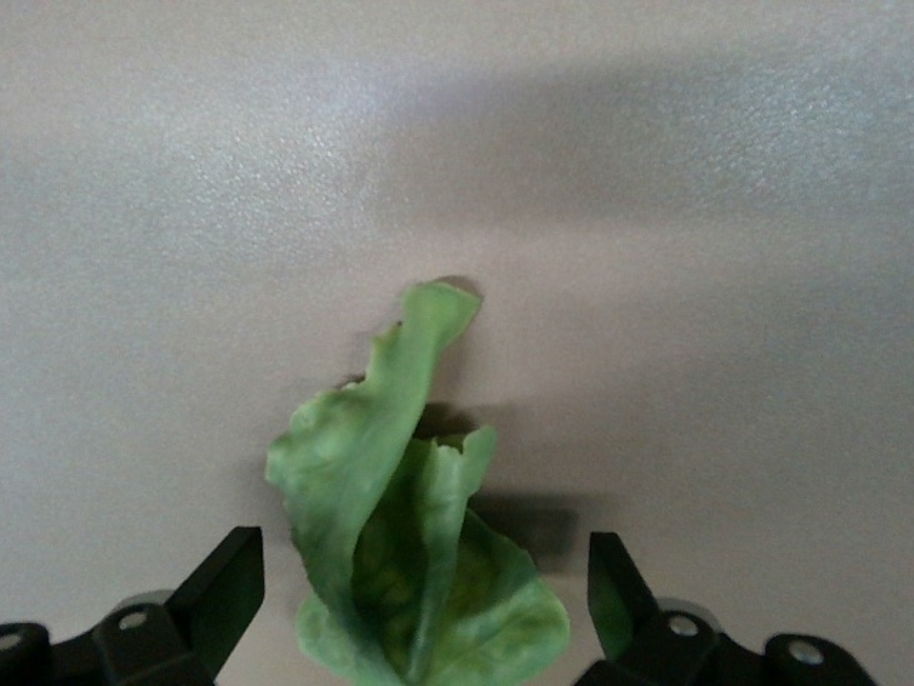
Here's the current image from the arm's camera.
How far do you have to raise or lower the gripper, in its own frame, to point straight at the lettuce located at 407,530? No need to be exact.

24 mm up

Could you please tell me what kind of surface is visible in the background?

A plain, pale greyish-beige surface

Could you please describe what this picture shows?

Green lettuce leaves lie on a pale surface between the two black jaws of a gripper.

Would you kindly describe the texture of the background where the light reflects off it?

It has a fine, grainy texture that glistens with tiny bright specks.

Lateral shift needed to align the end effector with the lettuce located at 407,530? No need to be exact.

2 mm left

